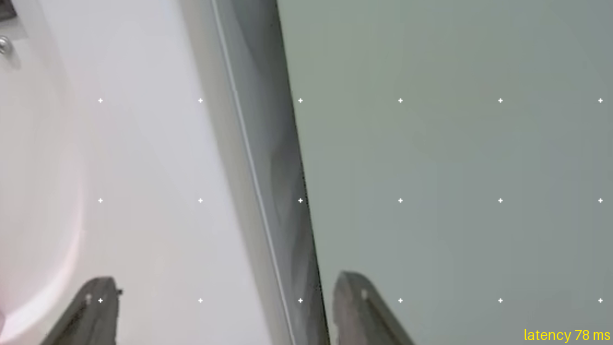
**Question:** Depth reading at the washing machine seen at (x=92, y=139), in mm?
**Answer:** 263 millimetres

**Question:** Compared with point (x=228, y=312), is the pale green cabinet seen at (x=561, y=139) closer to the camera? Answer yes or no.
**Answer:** yes

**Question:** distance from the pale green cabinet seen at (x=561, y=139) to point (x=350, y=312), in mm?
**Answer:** 206 millimetres

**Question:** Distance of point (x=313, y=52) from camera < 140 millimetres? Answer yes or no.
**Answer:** no

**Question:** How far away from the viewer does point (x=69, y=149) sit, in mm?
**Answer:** 282 millimetres

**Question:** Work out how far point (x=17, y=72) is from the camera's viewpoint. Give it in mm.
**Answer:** 262 millimetres

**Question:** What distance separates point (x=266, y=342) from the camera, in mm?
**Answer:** 351 millimetres

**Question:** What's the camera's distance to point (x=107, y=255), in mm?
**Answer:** 310 millimetres

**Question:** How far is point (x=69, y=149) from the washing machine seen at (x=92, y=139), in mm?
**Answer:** 29 millimetres

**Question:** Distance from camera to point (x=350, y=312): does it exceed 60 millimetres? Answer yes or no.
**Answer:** yes

